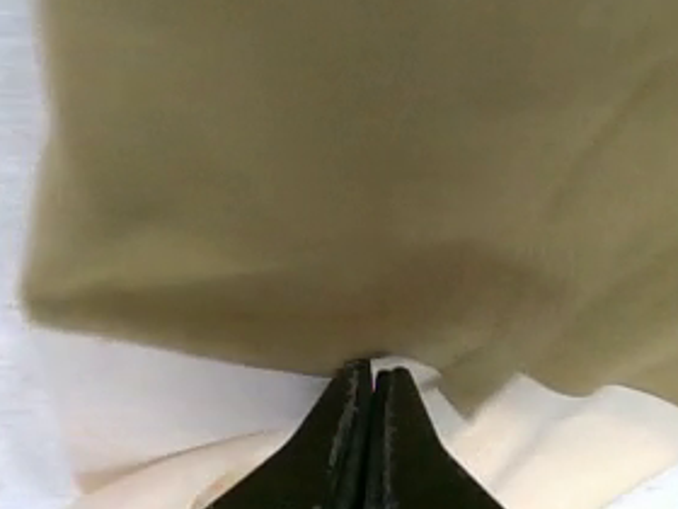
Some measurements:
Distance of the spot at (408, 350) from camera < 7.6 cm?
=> No
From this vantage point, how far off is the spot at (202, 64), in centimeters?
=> 13.7 cm
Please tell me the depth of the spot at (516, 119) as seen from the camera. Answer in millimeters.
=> 151 mm
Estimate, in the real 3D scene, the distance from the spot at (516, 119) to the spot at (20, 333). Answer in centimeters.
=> 9.7 cm
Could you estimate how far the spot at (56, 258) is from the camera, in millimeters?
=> 162 mm
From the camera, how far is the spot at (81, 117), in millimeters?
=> 141 mm
